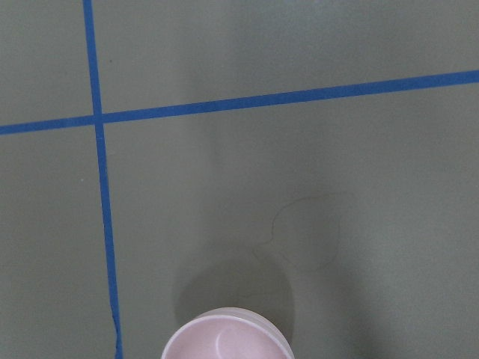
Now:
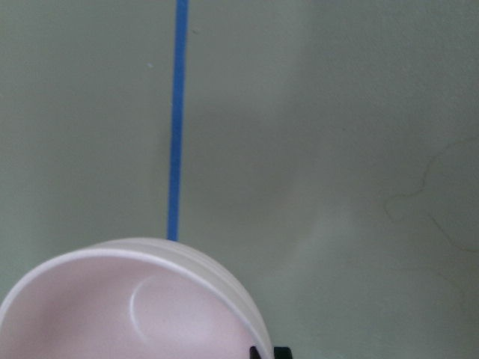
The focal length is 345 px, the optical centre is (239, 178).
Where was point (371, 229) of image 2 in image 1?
[252, 273]
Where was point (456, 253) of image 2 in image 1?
[304, 278]
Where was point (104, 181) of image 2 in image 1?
[63, 275]
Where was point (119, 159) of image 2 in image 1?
[72, 257]
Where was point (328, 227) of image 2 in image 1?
[226, 277]
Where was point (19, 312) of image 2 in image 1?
out of view
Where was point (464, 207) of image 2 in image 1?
[301, 248]
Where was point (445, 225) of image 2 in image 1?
[294, 261]
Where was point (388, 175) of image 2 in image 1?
[254, 236]
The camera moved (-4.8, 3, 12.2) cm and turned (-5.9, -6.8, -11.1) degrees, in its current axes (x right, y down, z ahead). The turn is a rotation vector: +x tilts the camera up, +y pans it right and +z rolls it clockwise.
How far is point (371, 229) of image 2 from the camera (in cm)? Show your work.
Same point in image 1: (252, 273)
Lens distortion: small
Corrected for the turn = (252, 273) rotated by (5.9, 6.8, 11.1) degrees = (277, 241)
Parallax in x = 277 - 371 = -94 px
Pixels from centre = 277 - 239 = 38 px
Depth = (focal length * move right - pixels from centre * move ahead) / parallax = (345 * (-4.8) - 38 * 12.2) / (-94) = (-1656 - 463.6) / (-94) = -2119.6 / (-94) = 22.5 cm
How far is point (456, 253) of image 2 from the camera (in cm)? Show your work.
Same point in image 1: (304, 278)
Lens distortion: small
Corrected for the turn = (304, 278) rotated by (5.9, 6.8, 11.1) degrees = (328, 257)
Parallax in x = 328 - 456 = -128 px
Pixels from centre = 328 - 239 = 89 px
Depth = (focal length * move right - pixels from centre * move ahead) / parallax = (345 * (-4.8) - 89 * 12.2) / (-128) = (-1656 - 1085.8) / (-128) = -2741.8 / (-128) = 21.4 cm
